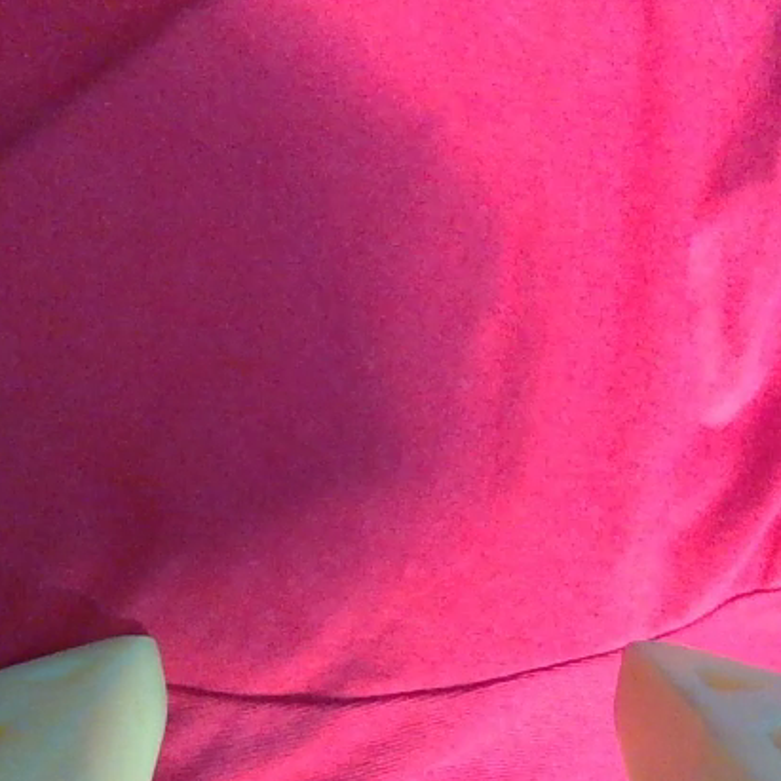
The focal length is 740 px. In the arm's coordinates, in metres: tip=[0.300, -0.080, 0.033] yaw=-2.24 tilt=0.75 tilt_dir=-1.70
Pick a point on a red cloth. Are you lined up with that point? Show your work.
Red cloth: at (409, 331)
Where the gripper would land if lowered straight down: (313, 631)
Error right in the image ≈ 0.016 m
Error up in the image ≈ 0.043 m
Image right, in the arm's axes = (cos(yaw), sin(yaw)) = (cos(-2.24), sin(-2.24)) = (-0.620, -0.784)
Image up, in the arm's axes = (-sin(yaw), cos(yaw)) = (0.784, -0.620)
Move = error right × image right + error up × image up = 0.016 × (-0.620, -0.784) + 0.043 × (0.784, -0.620) = (0.024, -0.039) m
Goal = tip + move = (0.300, -0.080) + (0.024, -0.039) = (0.324, -0.119) m
Length of the move = √(0.024² + (-0.039)²) = 0.046 m
Lined up (within 0.02 m)? 0.046 ≥ 0.02, so no
